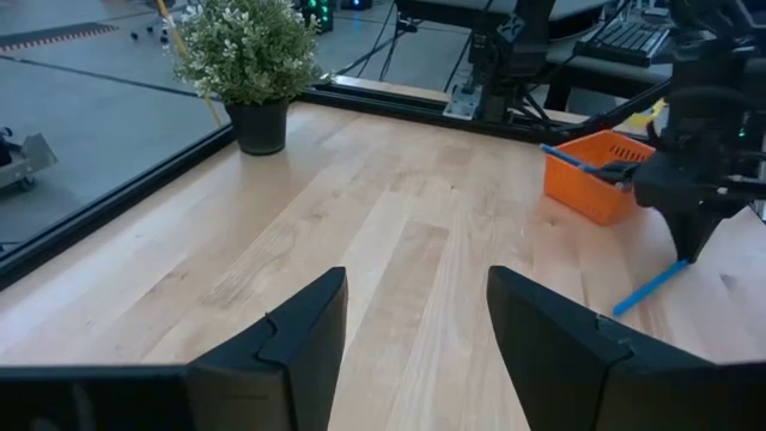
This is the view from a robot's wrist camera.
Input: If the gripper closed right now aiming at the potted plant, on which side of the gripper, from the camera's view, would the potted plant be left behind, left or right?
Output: left
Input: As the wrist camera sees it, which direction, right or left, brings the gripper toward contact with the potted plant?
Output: left
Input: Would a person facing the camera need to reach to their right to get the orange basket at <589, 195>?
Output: no
